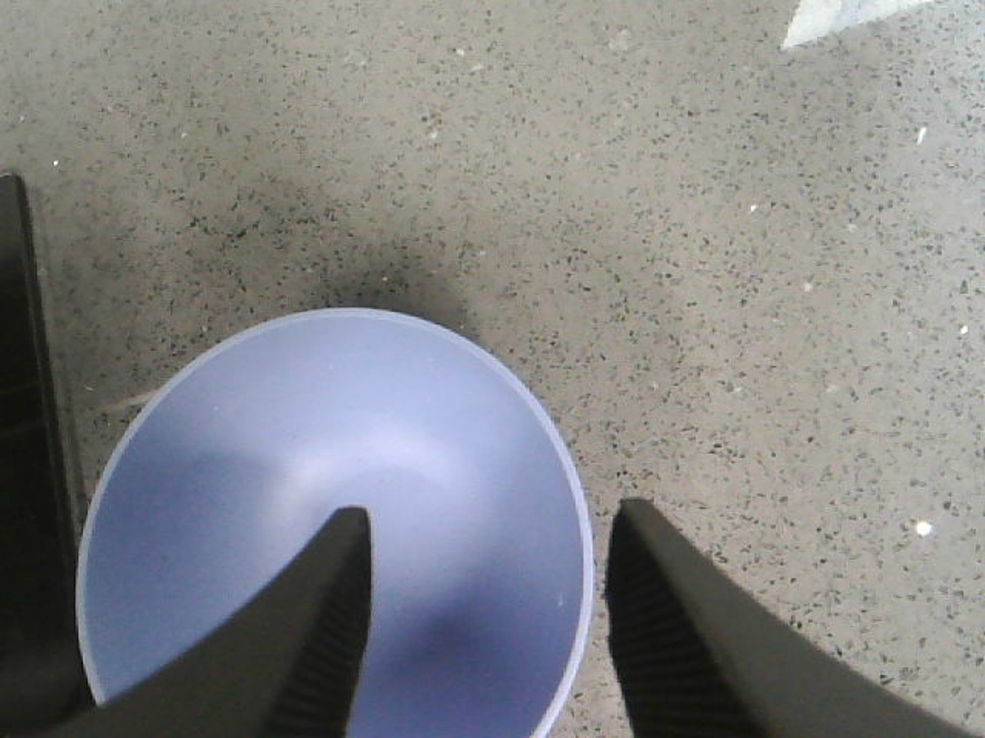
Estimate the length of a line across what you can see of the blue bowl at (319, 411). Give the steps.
Physical size ≈ 15.0 cm
Opposite edges: (99, 487), (591, 555)
Size in pixels = √((591 - 99)² + (555 - 487)²) = 497 px
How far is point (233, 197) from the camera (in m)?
0.332
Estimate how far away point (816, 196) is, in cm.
30.6
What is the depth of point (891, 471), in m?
0.277
